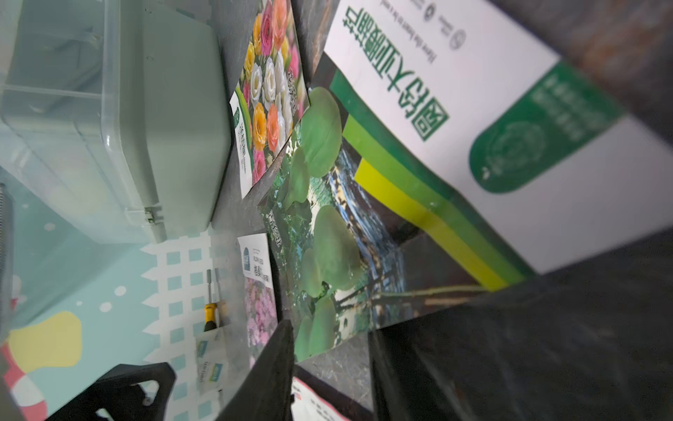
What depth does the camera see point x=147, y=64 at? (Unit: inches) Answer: 10.4 in
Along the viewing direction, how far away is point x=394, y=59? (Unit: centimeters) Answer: 7.9 cm
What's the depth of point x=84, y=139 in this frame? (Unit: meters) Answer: 0.232 m
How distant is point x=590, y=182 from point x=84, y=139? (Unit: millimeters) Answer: 352 mm
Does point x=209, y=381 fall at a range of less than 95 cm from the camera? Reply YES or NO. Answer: YES
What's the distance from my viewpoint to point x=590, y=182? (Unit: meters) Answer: 0.045 m
